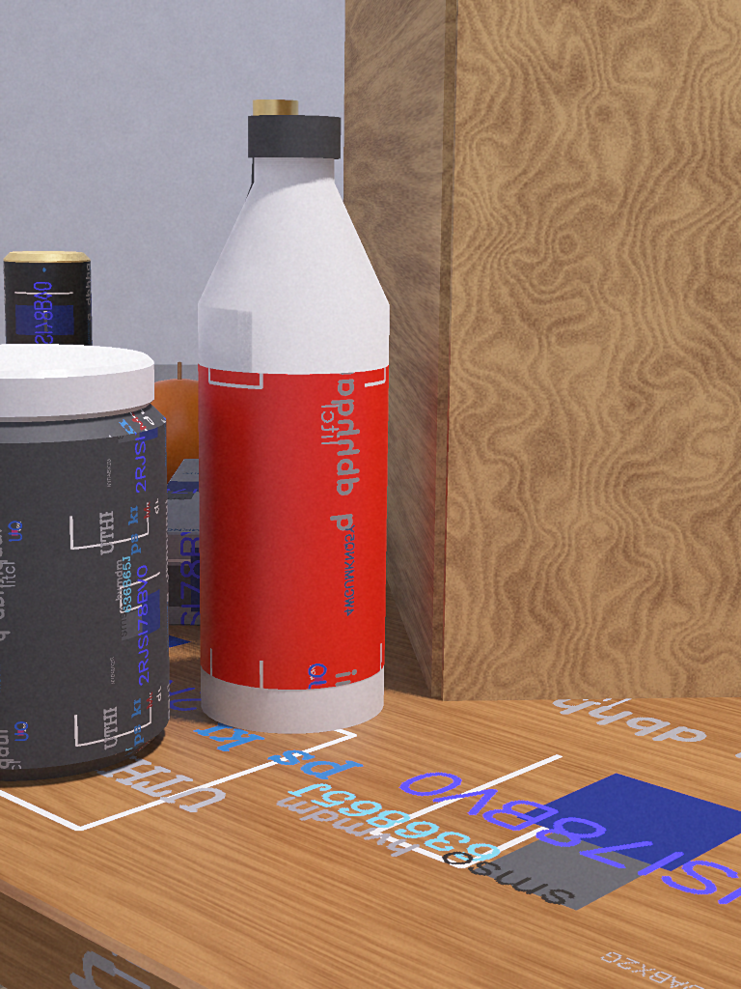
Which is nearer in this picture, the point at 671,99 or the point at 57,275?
the point at 671,99

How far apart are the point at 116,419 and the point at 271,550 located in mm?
70

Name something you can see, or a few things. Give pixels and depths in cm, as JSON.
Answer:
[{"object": "bottle", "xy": [292, 450], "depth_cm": 50.0}]

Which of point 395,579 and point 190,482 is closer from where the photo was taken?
point 395,579

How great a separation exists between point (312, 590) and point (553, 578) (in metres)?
0.090

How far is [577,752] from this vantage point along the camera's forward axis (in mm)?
504

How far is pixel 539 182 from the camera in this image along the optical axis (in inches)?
20.55

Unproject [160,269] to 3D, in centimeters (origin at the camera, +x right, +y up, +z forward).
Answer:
(-58.4, 62.4, 441.1)

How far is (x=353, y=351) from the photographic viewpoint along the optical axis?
0.502 meters

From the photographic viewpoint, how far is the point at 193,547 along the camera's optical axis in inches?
25.10

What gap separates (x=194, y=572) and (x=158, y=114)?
3.877 metres

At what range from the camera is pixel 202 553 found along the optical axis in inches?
20.79

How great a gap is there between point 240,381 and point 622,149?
0.486 feet

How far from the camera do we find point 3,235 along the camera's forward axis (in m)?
4.458

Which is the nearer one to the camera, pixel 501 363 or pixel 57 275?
pixel 501 363

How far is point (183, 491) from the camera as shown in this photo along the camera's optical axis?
72.3 cm

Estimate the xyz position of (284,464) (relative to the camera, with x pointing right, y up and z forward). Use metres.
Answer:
(-0.027, 0.010, 0.501)

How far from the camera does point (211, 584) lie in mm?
523
